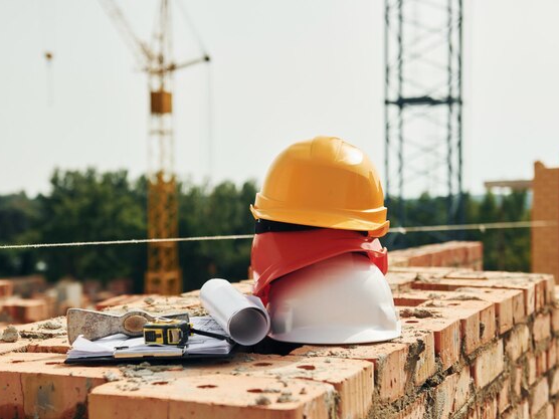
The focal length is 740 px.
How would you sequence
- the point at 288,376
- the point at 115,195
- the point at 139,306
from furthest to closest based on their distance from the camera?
the point at 115,195 > the point at 139,306 > the point at 288,376

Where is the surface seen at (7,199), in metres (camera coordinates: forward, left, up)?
(80.24, 29.50, 1.09)

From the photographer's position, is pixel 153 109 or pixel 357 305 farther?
pixel 153 109

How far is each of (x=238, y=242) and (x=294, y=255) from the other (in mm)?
45070

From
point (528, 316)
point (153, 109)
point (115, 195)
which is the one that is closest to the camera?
point (528, 316)

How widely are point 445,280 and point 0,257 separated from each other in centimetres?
4972

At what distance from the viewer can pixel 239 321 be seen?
2615mm

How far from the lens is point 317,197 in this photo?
111 inches

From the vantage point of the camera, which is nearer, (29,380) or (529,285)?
(29,380)

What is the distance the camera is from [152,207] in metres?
44.8

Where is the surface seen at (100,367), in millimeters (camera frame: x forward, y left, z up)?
(2351, 571, -502)

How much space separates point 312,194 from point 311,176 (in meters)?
0.07

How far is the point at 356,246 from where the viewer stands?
2.84 m

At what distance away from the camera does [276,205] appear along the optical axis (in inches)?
113

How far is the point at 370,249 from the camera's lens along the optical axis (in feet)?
9.46

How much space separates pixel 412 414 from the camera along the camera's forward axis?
2703mm

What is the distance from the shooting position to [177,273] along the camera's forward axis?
1728 inches

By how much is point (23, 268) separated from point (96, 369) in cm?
5232

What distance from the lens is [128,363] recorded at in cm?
241

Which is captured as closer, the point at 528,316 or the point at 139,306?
the point at 139,306

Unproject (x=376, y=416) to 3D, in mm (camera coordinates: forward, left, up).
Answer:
(2397, -316, -675)

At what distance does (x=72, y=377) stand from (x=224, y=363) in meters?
0.48

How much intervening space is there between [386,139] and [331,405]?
56.9ft
